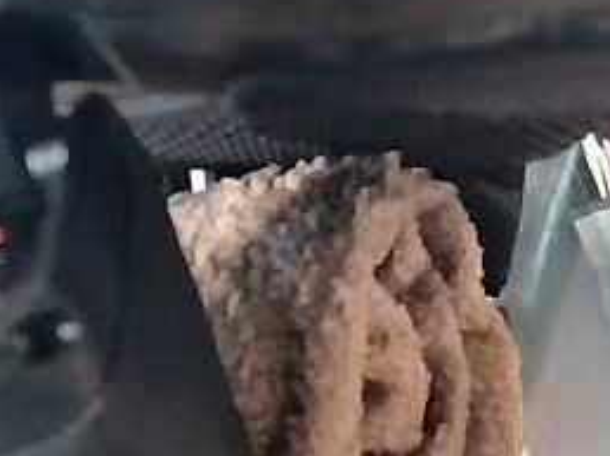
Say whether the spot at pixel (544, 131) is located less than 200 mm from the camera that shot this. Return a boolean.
true
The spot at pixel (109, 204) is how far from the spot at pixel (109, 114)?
about 9 mm
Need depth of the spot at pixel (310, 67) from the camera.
about 60 mm
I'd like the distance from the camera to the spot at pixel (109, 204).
about 63 mm
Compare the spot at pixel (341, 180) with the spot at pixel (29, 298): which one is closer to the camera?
the spot at pixel (29, 298)
